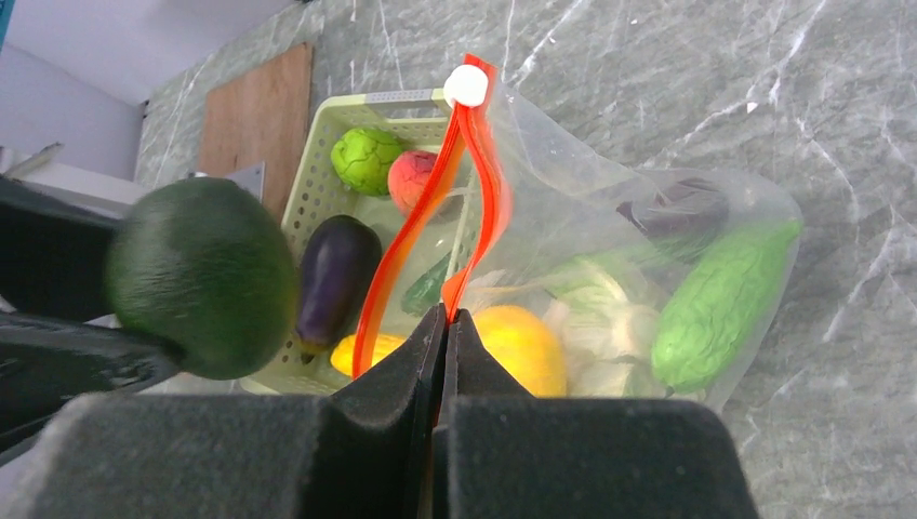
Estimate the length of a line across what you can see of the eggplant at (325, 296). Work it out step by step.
Actual size ≈ 13.8 cm
Edges: (303, 350), (357, 220)
Size in the image = √((357 − 303)² + (350 − 220)²) = 141 px
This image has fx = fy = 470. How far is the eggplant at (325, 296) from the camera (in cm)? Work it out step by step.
Distance = focal length × actual size ÷ size in the image = 470 × 13.8 ÷ 141 = 46.0 cm
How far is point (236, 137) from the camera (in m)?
0.673
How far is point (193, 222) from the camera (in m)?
0.136
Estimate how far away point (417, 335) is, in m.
0.115
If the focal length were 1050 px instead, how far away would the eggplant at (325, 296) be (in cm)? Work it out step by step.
Distance = focal length × actual size ÷ size in the image = 1050 × 13.8 ÷ 141 = 102.8 cm
